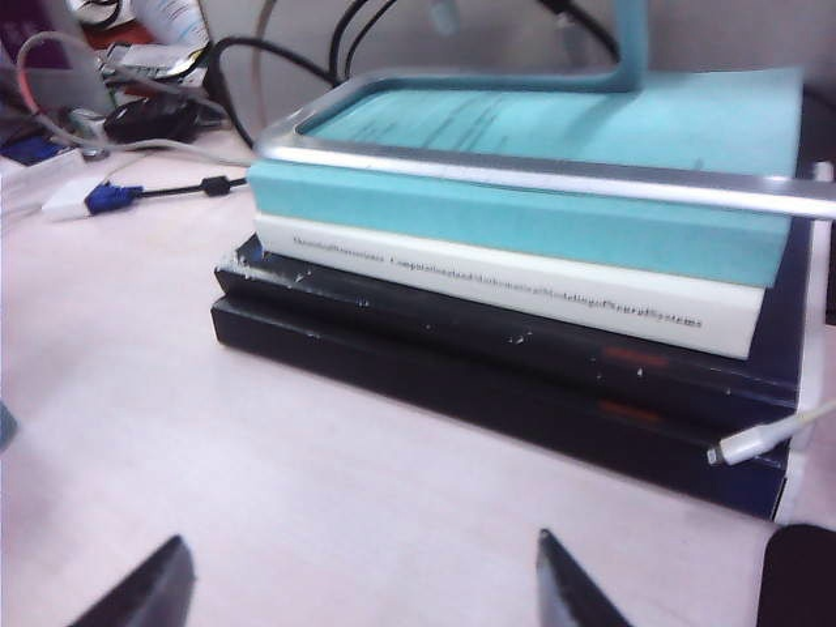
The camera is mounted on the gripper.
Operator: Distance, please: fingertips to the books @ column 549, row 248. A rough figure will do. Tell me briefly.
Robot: Around 0.18 metres, I'd say.
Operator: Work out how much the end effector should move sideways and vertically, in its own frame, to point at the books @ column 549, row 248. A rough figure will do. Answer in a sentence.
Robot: It's 0.06 metres right and 0.03 metres down in the gripper's frame.
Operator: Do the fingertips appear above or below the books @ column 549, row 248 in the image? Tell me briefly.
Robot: In the image, the fingertips are below the books @ column 549, row 248.
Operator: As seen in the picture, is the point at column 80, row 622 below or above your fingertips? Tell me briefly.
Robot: The point at column 80, row 622 appears below the fingertips in the picture.
